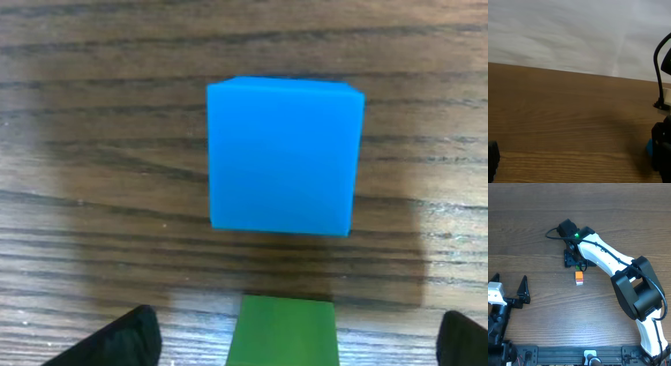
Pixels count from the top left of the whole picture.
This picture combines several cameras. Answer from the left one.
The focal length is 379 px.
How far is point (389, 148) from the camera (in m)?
0.091
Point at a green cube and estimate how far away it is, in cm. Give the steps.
Position in the image: (283, 338)
Opposite edges: (227, 355), (338, 355)
Apparent size = 338 − 227 = 111 px
Actual size ≈ 2.5 cm
Depth = focal length × actual size ÷ apparent size = 379 × 2.5 ÷ 111 = 8.5 cm
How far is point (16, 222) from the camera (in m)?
0.099
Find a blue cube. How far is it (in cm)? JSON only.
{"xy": [283, 155], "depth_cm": 6.4}
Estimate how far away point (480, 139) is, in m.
0.090
